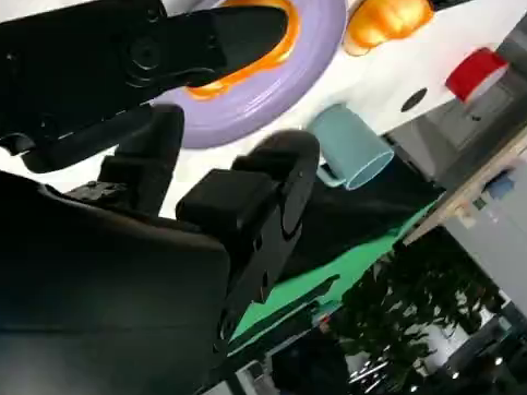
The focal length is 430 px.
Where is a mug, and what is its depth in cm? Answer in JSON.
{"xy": [354, 152], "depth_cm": 54.6}
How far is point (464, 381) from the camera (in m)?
4.776
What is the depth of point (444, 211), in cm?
196.7
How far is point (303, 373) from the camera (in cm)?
306.0
